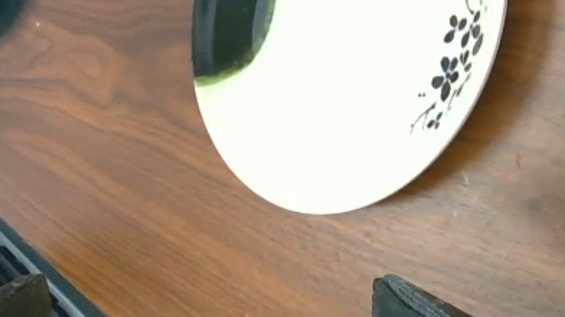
Looking at the image, how far left or right of the fingertips is the small yellowish plate at 361,48 in metres? Digits only. Positive means left. -0.059
Tell me the along-axis distance from the gripper's tips to the small yellowish plate at 361,48. Give it in metres. Digits only. 0.111
